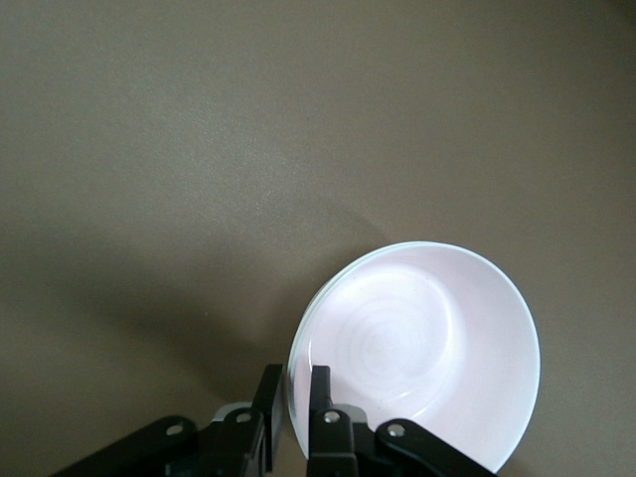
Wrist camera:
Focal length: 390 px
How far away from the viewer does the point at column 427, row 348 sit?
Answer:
about 20.5 centimeters
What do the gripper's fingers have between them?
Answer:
The rim of a bowl
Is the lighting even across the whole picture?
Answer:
No, there are shadows and darker corners
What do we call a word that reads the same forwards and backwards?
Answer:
A word that reads the same in both directions is called a palindrome.
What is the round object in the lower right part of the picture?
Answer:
A white bowl
